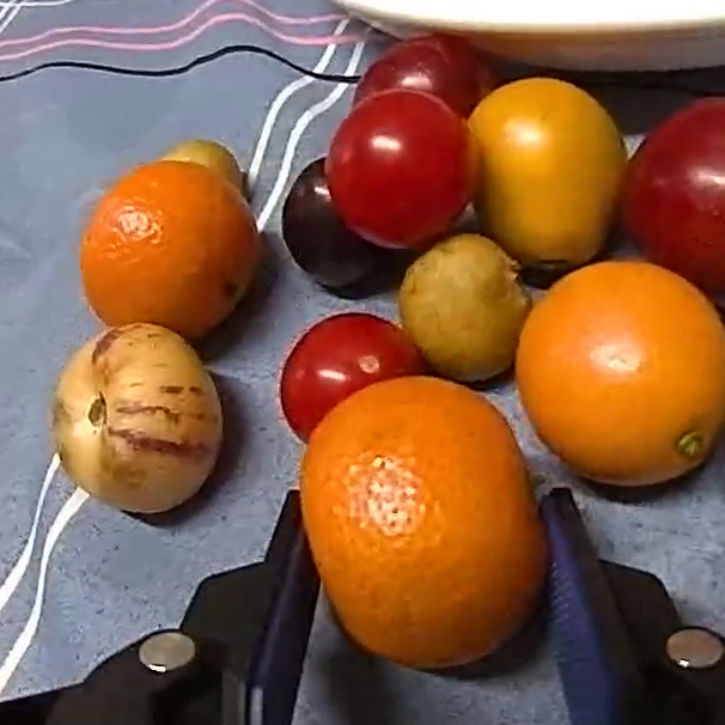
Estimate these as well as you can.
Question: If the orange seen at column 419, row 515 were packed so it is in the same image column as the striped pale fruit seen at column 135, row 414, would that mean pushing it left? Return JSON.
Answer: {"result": "yes"}

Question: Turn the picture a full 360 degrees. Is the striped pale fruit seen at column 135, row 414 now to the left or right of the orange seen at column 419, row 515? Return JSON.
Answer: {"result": "left"}

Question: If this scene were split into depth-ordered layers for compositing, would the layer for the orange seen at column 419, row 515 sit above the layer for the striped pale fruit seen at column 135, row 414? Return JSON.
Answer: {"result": "yes"}

